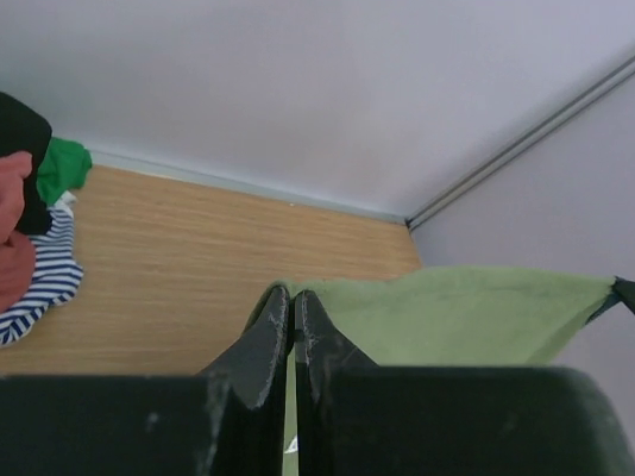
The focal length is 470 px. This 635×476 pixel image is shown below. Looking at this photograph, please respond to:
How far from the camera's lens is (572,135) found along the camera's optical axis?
872mm

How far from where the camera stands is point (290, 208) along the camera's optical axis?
0.881 m

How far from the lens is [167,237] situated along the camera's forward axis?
0.678 metres

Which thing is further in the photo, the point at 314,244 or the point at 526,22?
the point at 314,244

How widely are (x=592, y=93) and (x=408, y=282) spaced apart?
76.0 cm

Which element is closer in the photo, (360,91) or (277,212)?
(360,91)

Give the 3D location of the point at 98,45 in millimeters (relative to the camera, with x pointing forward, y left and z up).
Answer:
(536, 257, 225)

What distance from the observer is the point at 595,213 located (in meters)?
0.827

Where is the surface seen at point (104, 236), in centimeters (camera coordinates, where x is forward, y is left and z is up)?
(61.8, 28.7, 0.2)

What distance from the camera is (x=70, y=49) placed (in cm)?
52.9

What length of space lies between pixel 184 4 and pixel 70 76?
0.171 meters

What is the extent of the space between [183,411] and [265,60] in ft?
2.096

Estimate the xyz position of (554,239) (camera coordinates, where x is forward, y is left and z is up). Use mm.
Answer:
(877, -442, -3)

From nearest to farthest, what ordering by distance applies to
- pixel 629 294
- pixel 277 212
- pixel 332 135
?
pixel 629 294
pixel 332 135
pixel 277 212

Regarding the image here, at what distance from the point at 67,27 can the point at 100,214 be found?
0.780 ft

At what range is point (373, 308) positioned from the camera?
0.283 metres

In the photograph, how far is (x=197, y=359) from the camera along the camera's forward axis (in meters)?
0.610

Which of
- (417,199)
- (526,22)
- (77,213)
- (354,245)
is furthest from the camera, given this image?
(417,199)

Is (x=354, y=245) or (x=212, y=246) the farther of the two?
(x=354, y=245)

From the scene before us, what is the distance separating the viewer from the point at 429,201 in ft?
3.549

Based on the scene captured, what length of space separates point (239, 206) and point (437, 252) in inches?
19.73

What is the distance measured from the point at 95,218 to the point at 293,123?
325 mm

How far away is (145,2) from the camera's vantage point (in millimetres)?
506
